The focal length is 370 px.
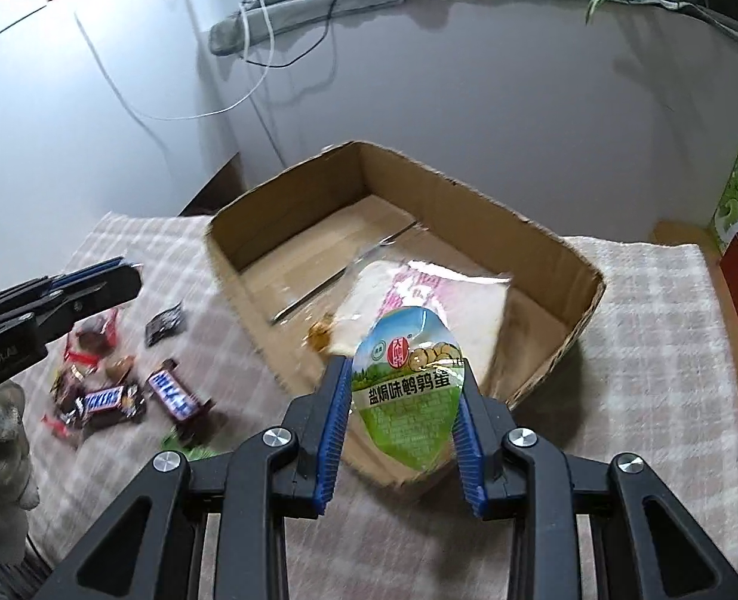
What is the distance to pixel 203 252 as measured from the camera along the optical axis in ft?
1.19

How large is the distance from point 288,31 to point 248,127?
264mm

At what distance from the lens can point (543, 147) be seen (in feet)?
1.87

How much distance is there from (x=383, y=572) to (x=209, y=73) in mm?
883

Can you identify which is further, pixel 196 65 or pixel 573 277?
pixel 196 65

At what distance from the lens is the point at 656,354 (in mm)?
199

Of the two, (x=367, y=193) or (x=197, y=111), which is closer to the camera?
(x=367, y=193)

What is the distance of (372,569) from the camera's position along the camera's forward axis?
162 mm

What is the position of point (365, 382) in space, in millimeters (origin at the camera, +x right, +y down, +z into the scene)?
(-1, 26, 115)

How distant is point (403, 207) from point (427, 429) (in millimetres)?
254

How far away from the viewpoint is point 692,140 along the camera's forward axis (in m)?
0.42

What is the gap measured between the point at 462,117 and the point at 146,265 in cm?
55.6

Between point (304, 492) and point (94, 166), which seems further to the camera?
point (94, 166)

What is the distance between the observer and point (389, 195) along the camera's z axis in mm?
333

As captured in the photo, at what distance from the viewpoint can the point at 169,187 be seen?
64.1 cm

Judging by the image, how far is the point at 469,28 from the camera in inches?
17.76

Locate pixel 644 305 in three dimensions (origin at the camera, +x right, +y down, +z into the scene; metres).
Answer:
(0.209, 0.008, 0.224)

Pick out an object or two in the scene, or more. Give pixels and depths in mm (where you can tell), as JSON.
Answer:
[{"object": "bread bag", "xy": [434, 304]}, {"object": "cardboard box", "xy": [542, 243], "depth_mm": 212}, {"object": "small black wrapper", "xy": [165, 321], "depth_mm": 299}, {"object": "green-and-white egg pouch", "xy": [406, 393], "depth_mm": 106}, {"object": "counter", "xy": [631, 315], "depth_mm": 223}, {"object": "blue-wrapped bar", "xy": [174, 396], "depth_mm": 235}]
